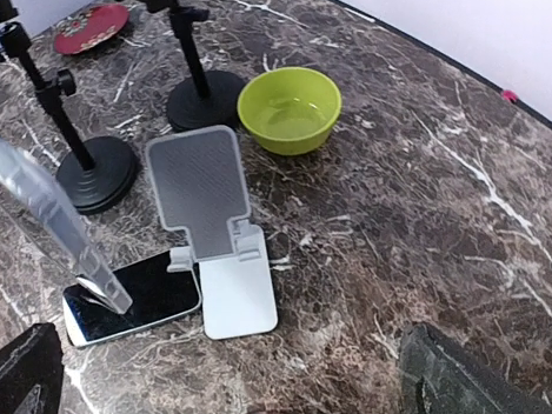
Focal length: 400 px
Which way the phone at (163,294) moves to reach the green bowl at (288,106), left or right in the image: right.
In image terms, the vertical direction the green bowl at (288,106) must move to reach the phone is down.
